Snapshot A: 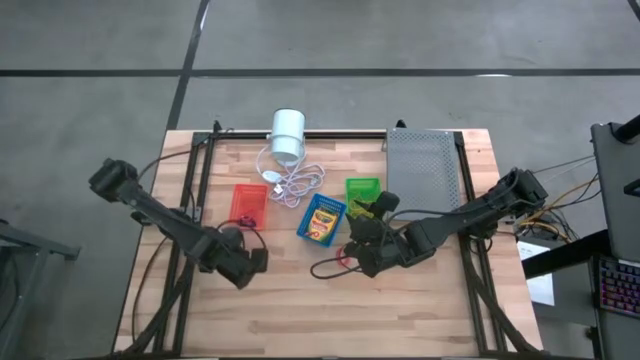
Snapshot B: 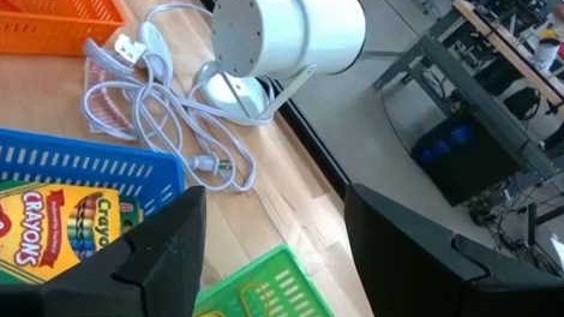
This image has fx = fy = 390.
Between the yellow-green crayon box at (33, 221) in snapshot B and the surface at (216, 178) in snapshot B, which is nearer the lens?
the yellow-green crayon box at (33, 221) in snapshot B
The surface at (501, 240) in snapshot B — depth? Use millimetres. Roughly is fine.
2830 millimeters
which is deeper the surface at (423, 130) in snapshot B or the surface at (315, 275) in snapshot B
the surface at (423, 130) in snapshot B
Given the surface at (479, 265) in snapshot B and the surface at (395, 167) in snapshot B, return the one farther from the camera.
the surface at (395, 167) in snapshot B
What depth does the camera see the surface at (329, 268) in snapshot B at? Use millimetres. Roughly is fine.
429 millimeters
